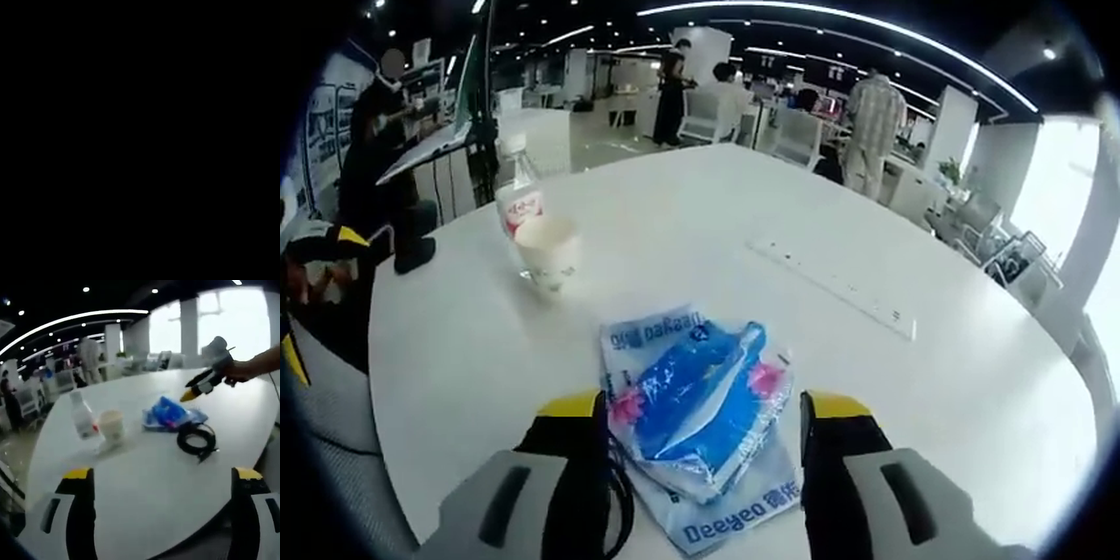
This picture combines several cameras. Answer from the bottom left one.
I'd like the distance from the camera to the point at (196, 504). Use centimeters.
17.2 centimeters.

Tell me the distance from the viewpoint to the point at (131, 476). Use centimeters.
25.4 centimeters.

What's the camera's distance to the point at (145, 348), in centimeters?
441.3 centimeters.

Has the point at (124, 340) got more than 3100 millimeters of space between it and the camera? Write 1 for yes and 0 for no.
1

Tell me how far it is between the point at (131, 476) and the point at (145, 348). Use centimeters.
510.8 centimeters.

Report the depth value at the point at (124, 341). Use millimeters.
5440 millimeters.

